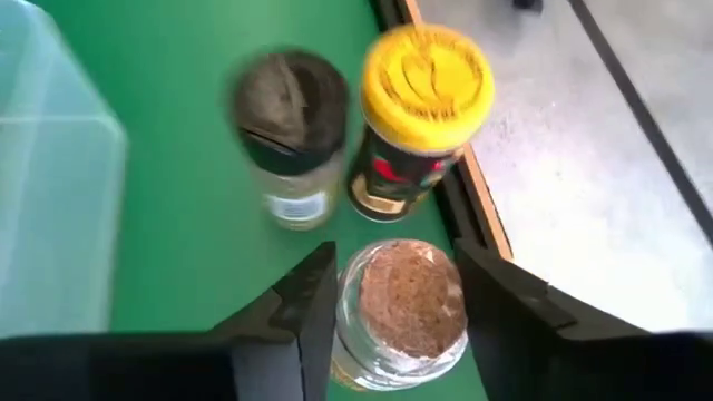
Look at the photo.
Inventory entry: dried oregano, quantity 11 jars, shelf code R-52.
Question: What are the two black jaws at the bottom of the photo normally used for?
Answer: Gripping and holding objects

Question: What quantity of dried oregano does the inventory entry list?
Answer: The entry lists 11 jars of dried oregano.

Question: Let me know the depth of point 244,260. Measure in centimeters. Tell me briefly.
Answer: Point 244,260 appears at a camera distance of 21.4 centimetres.

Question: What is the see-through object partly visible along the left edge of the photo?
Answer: A clear plastic container

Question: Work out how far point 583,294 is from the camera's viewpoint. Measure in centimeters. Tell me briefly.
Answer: Point 583,294 sits 113.4 centimetres from the camera.

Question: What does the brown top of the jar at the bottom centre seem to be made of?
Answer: It seems to be made of cork.

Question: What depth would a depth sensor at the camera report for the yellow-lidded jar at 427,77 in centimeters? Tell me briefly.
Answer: Measured from the camera, the yellow-lidded jar at 427,77 is 13.8 centimetres away.

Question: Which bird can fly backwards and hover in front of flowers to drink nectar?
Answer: The hummingbird can fly backwards and hover while drinking nectar.

